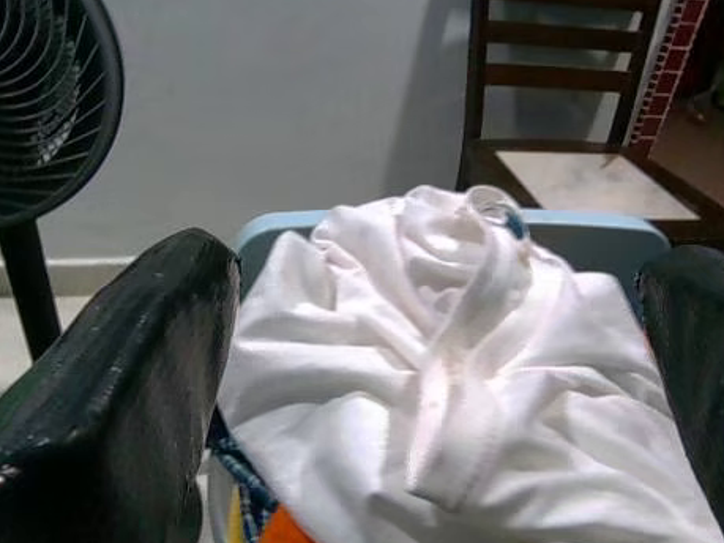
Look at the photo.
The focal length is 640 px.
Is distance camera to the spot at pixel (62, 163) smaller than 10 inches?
no
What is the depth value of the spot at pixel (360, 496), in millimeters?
Looking through the camera, the spot at pixel (360, 496) is about 255 millimeters away.
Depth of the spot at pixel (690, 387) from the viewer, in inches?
From the lens, the spot at pixel (690, 387) is about 3.4 inches away.
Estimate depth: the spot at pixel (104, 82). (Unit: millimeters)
The depth of the spot at pixel (104, 82) is 523 millimeters.
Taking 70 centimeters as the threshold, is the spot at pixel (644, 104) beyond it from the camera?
yes
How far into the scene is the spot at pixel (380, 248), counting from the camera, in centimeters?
The camera is separated from the spot at pixel (380, 248) by 36.9 centimeters.
